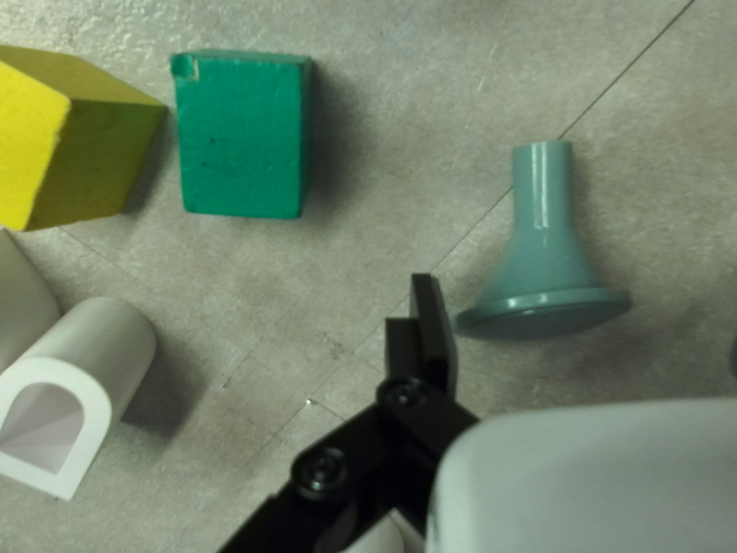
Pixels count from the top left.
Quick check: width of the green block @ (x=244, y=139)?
3.3 cm
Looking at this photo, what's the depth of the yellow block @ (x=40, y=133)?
13.5 cm
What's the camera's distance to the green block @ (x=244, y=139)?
14.0 cm
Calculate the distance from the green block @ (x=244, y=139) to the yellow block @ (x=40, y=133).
5.0 cm
